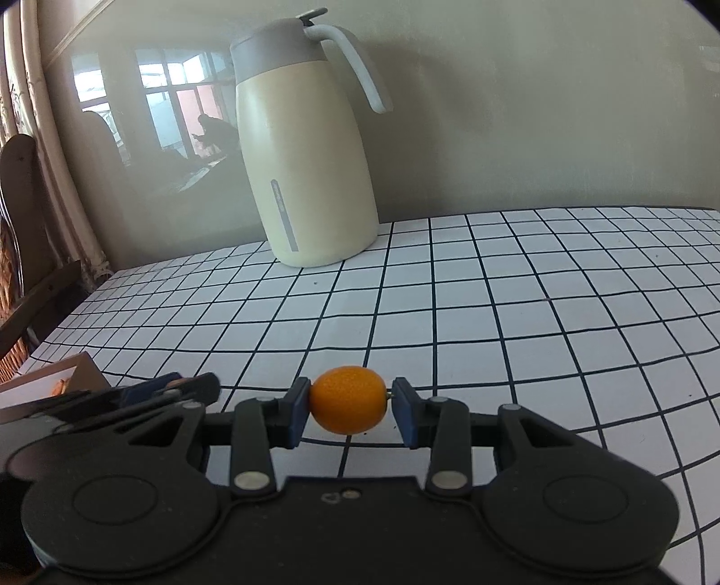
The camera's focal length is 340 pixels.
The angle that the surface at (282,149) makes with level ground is 82°.
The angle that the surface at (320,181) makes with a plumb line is 4°.
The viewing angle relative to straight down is 59°.
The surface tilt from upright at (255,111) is 7°.
